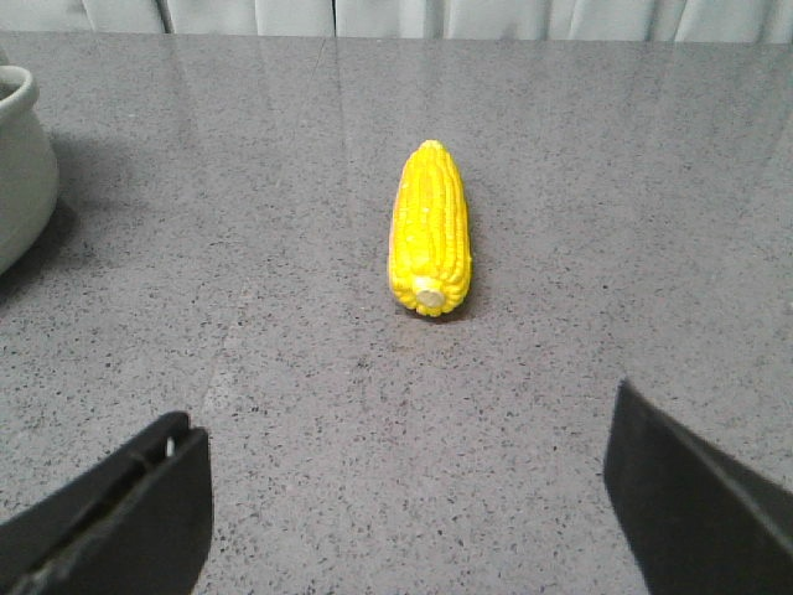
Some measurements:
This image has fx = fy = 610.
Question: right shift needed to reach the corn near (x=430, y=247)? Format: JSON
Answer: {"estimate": true}

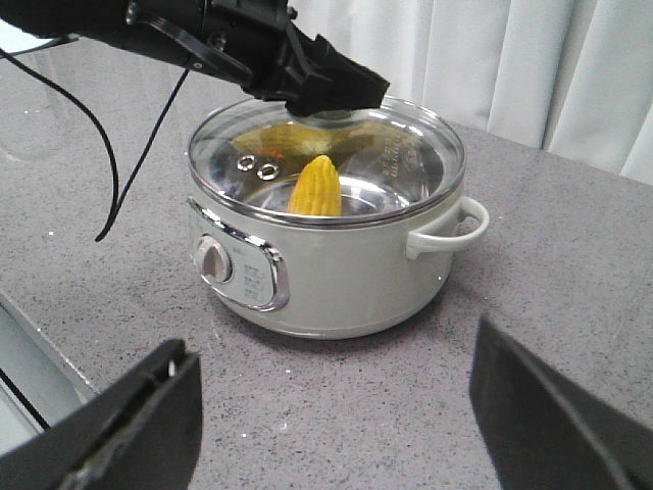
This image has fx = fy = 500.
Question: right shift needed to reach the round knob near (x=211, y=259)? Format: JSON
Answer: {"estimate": false}

